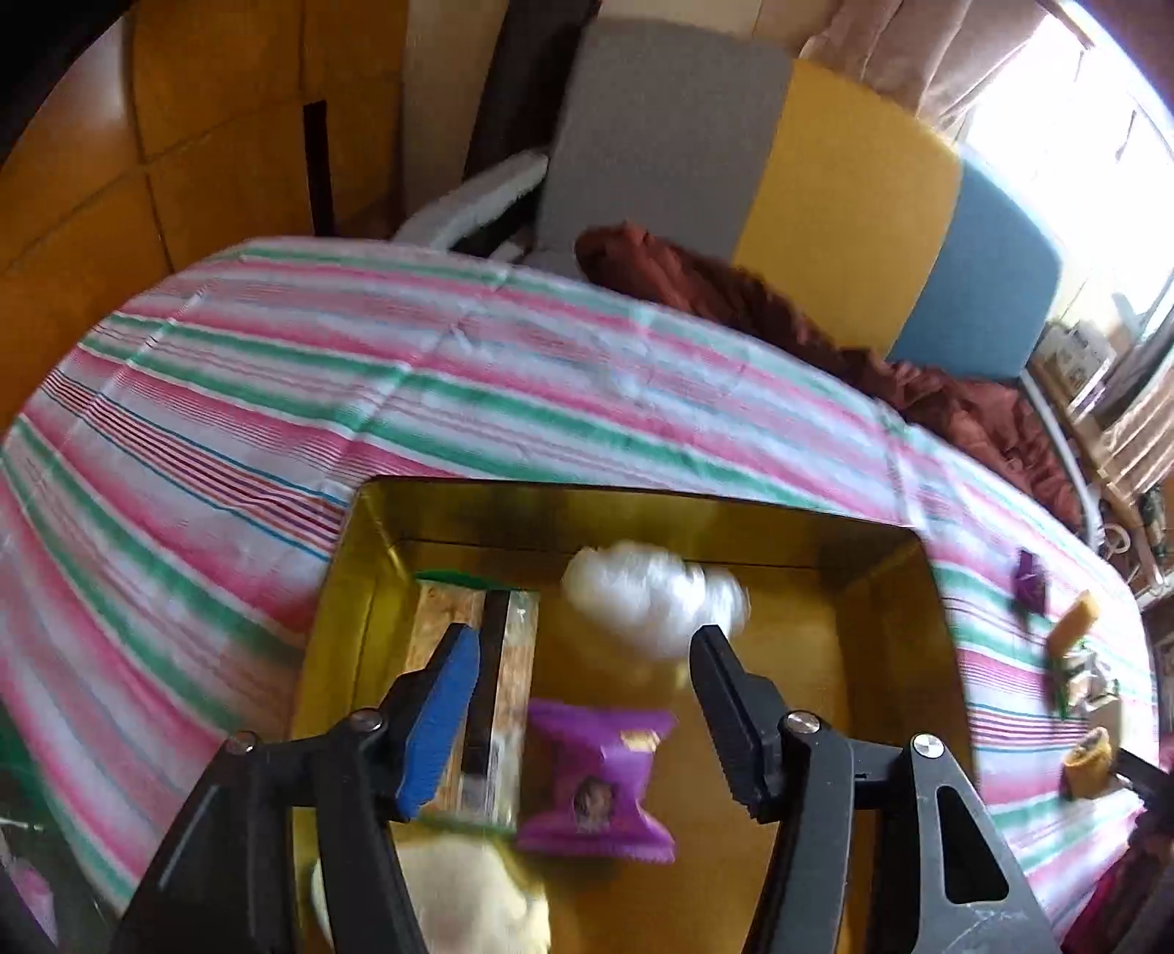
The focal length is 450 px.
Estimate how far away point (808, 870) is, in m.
0.040
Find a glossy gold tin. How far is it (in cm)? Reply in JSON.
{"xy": [891, 587], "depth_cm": 20.5}
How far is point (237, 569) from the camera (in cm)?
18.2
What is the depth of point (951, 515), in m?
0.280
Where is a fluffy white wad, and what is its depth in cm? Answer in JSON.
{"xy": [653, 594], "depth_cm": 16.7}
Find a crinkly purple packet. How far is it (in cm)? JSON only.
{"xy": [598, 785], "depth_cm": 13.2}
